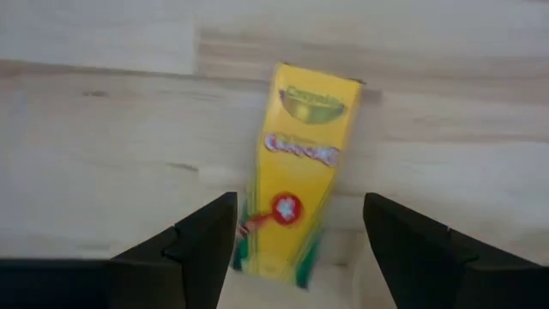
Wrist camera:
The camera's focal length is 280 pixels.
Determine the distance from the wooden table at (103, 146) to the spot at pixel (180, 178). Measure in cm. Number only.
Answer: 4.2
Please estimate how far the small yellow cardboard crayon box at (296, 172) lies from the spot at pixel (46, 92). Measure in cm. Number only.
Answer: 13.0
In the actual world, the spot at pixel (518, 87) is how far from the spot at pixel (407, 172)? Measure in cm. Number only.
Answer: 6.2
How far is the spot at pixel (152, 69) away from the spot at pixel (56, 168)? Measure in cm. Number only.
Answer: 7.1
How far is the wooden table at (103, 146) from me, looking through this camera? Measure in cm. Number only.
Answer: 13.8
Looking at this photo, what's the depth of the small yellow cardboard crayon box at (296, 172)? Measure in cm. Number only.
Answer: 12.1
